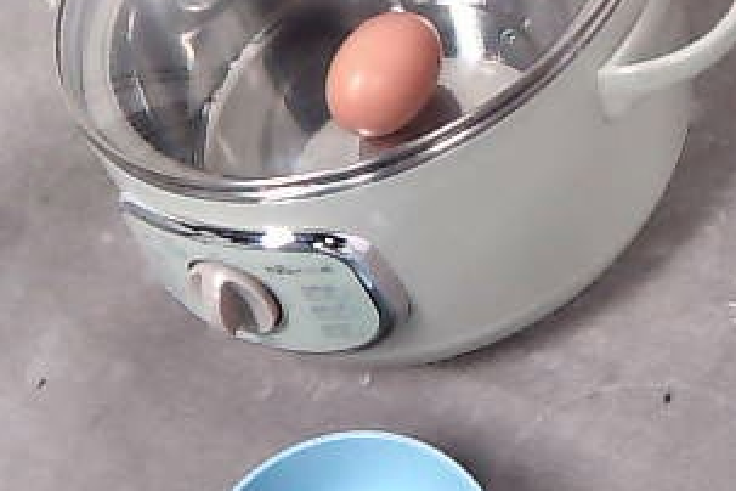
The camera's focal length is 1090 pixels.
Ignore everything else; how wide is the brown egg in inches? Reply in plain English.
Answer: Something like 1.8 inches.
